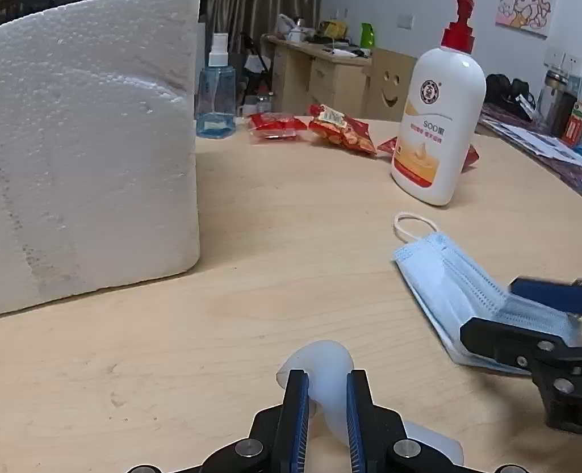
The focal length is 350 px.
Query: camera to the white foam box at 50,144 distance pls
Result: 13.2 cm
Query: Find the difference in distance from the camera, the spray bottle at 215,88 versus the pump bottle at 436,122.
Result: 10.4 cm
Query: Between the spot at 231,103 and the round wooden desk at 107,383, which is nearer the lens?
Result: The round wooden desk at 107,383
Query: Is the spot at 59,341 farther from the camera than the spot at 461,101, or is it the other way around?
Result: The spot at 461,101
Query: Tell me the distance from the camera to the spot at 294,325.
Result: 18.1 cm
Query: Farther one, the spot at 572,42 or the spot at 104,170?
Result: The spot at 572,42
